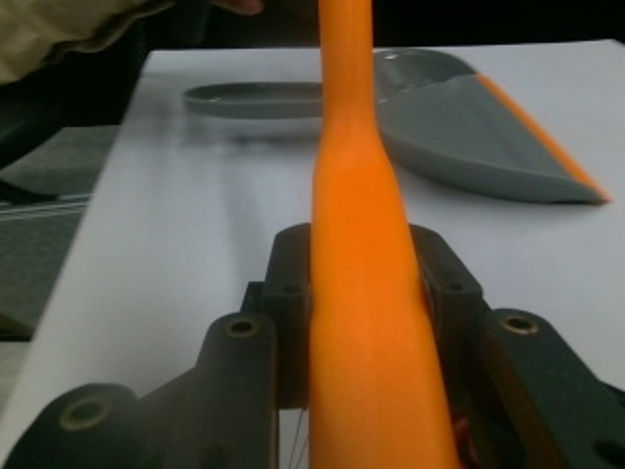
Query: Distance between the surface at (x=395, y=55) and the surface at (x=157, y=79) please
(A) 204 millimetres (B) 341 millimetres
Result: (A) 204 millimetres
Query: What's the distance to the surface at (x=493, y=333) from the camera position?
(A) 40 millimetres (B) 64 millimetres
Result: (B) 64 millimetres
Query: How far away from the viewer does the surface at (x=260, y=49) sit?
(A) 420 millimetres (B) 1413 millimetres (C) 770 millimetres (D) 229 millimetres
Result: (A) 420 millimetres
